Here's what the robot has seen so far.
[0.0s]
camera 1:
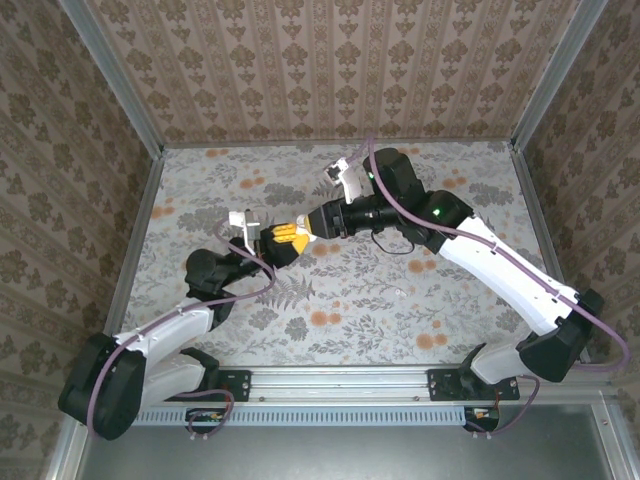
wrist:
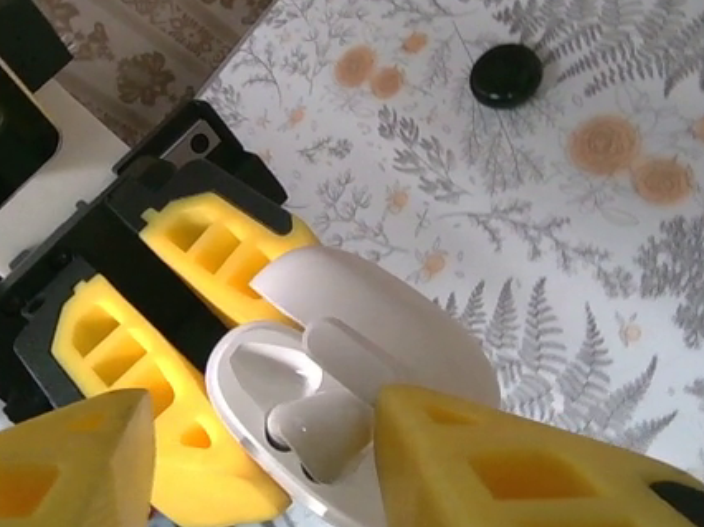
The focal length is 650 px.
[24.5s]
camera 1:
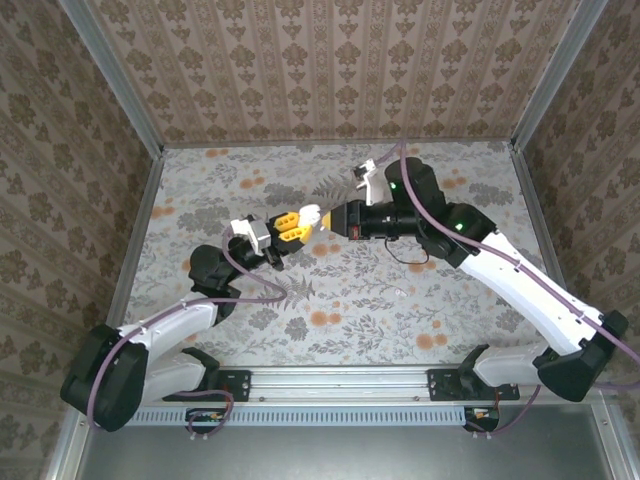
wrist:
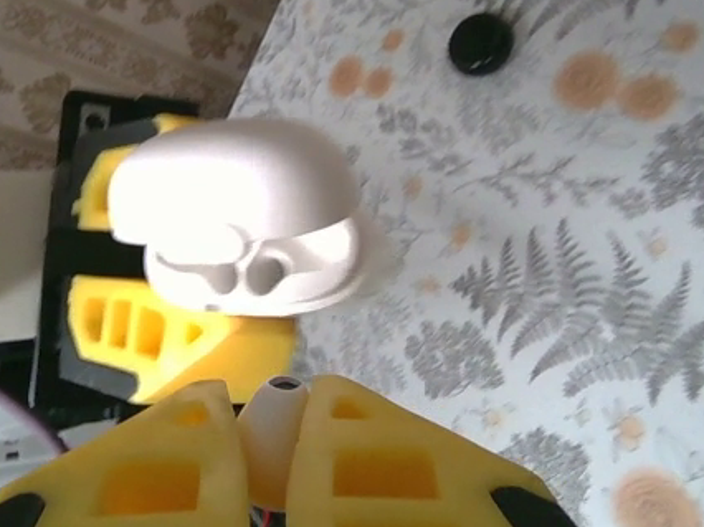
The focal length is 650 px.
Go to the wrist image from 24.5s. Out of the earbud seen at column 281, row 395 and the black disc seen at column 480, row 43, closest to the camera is the earbud.
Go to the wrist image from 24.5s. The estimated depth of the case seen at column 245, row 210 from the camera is 10.4 cm.
